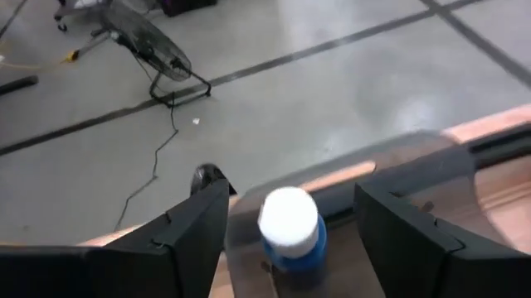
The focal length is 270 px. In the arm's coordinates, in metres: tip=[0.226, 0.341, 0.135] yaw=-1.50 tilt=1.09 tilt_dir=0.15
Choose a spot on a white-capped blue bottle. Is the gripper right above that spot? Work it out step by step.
White-capped blue bottle: pixel (292, 227)
Going straight down, the gripper lands at: (294, 211)
Gap right in the picture ≈ -0.001 m
Gap up in the picture ≈ -0.007 m
Picture right, in the arm's axes = (cos(yaw), sin(yaw)) = (cos(-1.50), sin(-1.50)) = (0.071, -0.997)
Picture up, in the arm's axes = (-sin(yaw), cos(yaw)) = (0.997, 0.071)
Move = gap right * picture right + gap up * picture up = -0.001 * (0.071, -0.997) + (-0.007) * (0.997, 0.071) = (-0.007, 0.001) m
Target = tip + move = (0.226, 0.341) + (-0.007, 0.001) = (0.219, 0.342) m
Distance to move = sqrt((-0.007)^2 + 0.001^2) = 0.007 m
Lined up (within 0.02 m)? 0.007 < 0.02, so yes
